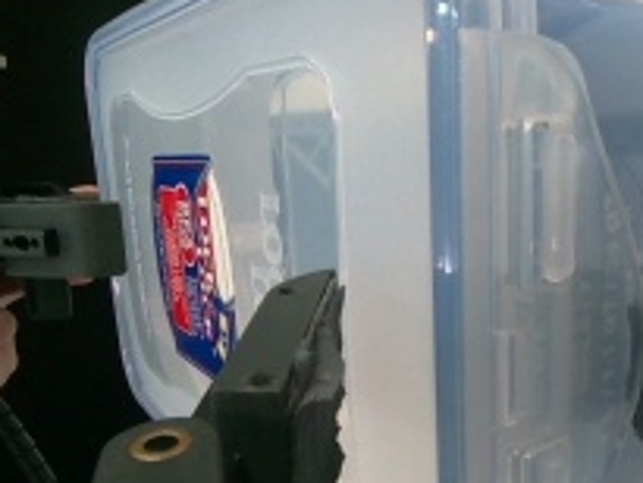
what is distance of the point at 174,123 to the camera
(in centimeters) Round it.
22
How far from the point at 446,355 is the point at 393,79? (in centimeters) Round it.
4
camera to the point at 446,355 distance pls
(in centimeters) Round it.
9
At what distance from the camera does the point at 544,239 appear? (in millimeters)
88
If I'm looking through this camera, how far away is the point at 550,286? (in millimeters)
90
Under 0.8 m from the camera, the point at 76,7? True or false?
False.
